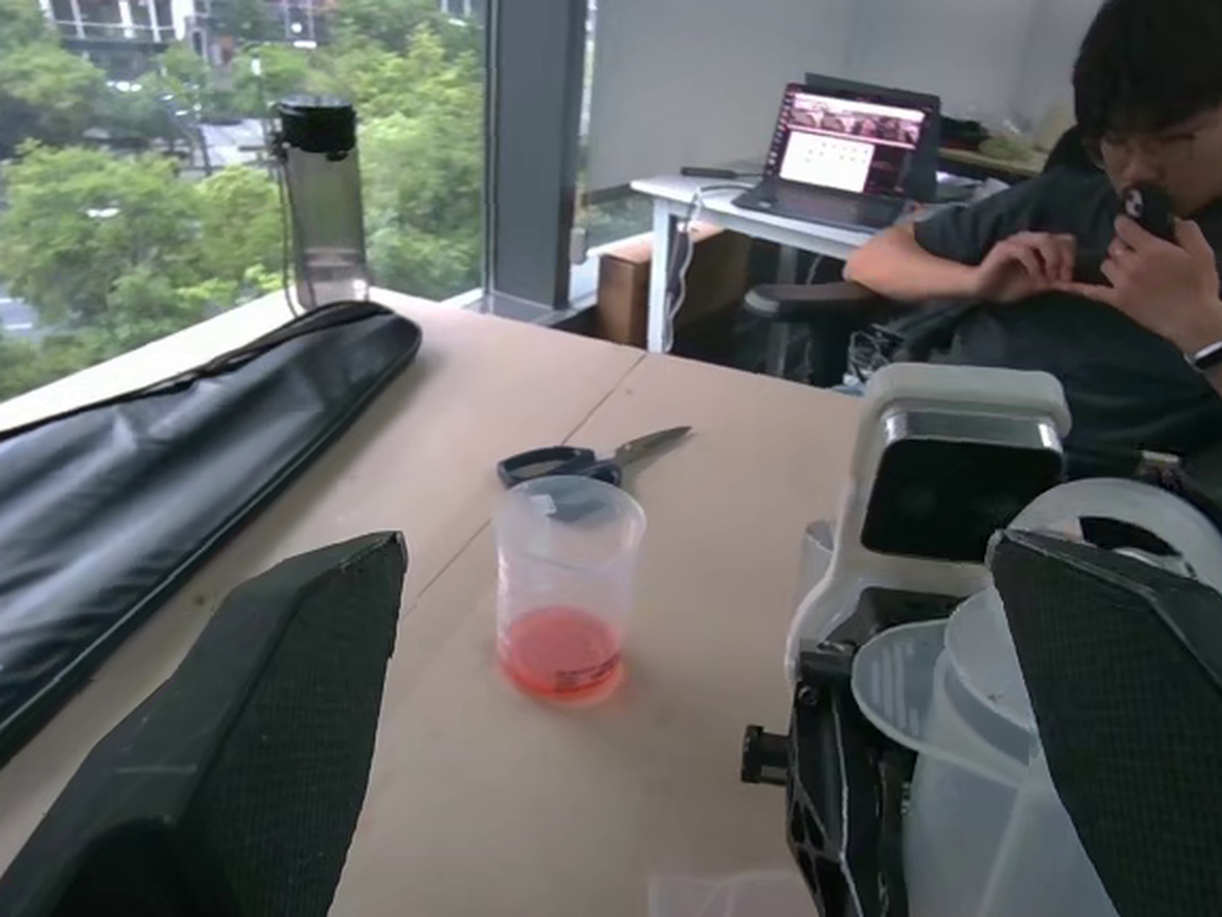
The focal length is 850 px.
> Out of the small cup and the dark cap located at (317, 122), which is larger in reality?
The small cup.
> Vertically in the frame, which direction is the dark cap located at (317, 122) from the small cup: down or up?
Up.
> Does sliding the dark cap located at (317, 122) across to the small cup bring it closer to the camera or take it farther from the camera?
Closer.
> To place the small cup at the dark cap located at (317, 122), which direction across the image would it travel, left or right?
Left.
